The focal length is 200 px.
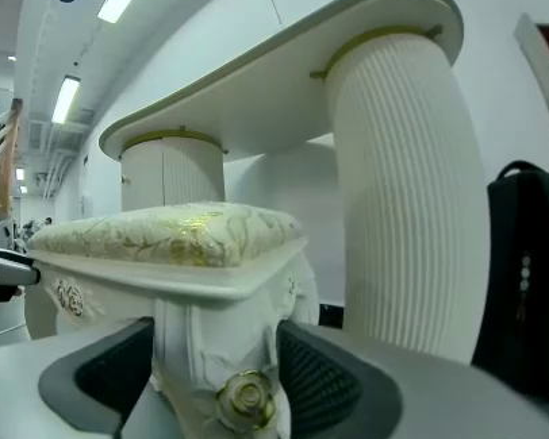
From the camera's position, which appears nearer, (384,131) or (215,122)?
(384,131)

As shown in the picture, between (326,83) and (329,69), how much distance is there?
3.2 cm

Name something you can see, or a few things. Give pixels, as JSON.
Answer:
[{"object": "black backpack", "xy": [523, 274]}]

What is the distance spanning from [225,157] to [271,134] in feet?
0.860

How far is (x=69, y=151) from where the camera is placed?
2.864 metres

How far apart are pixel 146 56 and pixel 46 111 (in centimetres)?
217.2

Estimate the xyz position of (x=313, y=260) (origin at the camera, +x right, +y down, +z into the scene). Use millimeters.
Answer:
(159, 162, 844)

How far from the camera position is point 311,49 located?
0.361 meters

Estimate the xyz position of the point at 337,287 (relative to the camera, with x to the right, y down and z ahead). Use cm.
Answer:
(25.3, 25.9, 80.0)

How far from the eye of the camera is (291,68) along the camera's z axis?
41.0cm

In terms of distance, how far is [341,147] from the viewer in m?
0.430

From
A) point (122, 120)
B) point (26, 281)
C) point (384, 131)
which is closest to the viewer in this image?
point (26, 281)

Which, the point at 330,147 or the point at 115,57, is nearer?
the point at 330,147

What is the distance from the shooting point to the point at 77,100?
1.922m

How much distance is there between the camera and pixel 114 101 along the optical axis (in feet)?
6.616

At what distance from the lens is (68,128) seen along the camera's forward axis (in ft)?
7.812

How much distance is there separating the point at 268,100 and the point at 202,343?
22.65 inches

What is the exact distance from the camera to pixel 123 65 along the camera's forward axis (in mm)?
1770
